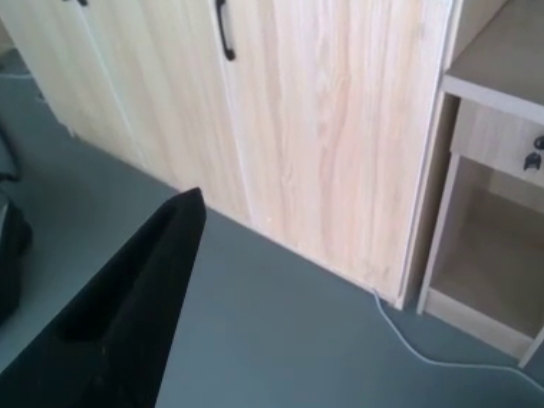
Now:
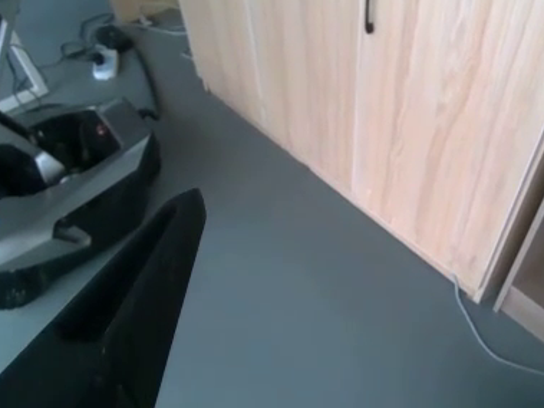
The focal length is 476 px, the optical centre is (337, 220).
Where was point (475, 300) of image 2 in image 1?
[398, 308]
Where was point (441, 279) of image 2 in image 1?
[360, 292]
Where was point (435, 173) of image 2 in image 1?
[331, 192]
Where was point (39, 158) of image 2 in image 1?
out of view
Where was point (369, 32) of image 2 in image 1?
[231, 58]
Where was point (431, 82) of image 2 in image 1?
[306, 103]
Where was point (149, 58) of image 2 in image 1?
out of view
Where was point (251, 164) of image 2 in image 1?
[138, 210]
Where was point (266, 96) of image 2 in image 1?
[138, 136]
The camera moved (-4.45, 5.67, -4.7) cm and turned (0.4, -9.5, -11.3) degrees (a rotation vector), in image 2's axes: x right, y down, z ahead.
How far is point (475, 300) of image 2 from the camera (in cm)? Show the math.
Match in image 1: (398, 308)
Lens distortion: small
Corrected for the turn = (398, 308) rotated by (-0.4, 9.5, 11.3) degrees = (461, 333)
Disparity in y = 333 − 300 = 33 px
Pixels from centre = 333 − 220 = 113 px
Depth = (focal length × move down − pixels from centre × move ahead) / disparity = (476 × 5.67 − 113 × (-4.7)) / 33 = (2698.92 − (-531.1)) / 33 = 3230.02 / 33 = 97.9 cm
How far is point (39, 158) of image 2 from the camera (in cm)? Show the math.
Match in image 1: out of view, so can't triangulate
Depth ≈ 97.4 cm
